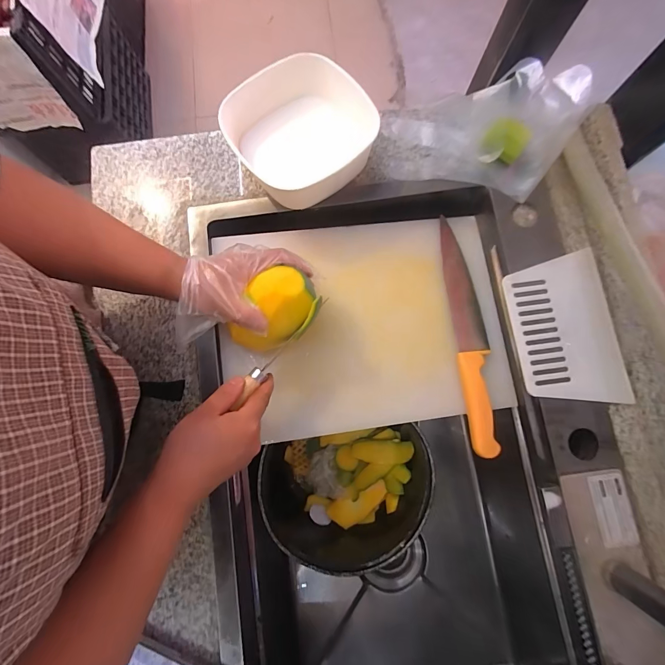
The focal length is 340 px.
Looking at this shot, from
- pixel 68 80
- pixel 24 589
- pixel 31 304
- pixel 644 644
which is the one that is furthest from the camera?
pixel 68 80

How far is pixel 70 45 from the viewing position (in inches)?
39.94

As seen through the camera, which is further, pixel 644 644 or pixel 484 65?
pixel 484 65

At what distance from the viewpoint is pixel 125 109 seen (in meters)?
1.277

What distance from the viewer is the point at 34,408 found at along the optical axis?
18.7 centimetres

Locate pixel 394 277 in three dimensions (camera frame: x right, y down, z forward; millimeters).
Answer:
(85, -76, 470)

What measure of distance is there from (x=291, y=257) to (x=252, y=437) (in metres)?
0.190

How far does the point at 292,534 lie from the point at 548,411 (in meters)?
0.423

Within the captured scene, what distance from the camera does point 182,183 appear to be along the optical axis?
1.534ft

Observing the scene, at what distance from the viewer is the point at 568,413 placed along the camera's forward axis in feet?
1.270

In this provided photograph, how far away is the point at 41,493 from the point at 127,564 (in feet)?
0.325

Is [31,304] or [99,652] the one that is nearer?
[31,304]

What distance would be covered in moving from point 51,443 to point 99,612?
12.5 cm

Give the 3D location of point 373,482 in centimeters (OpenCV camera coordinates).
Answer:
(6.6, 24.2, 55.5)

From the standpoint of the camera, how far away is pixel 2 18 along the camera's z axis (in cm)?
88.5

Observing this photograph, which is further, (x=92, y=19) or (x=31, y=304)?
(x=92, y=19)

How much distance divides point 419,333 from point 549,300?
0.157m

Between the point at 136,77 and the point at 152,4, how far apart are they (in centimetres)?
49.1

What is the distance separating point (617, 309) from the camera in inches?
15.78

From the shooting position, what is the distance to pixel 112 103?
1.184 m

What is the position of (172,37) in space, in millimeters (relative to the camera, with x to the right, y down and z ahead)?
(-758, -1399, 1627)

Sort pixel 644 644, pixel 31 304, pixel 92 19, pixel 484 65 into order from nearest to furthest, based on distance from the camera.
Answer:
pixel 31 304, pixel 644 644, pixel 484 65, pixel 92 19

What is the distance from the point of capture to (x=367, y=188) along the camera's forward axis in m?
0.461
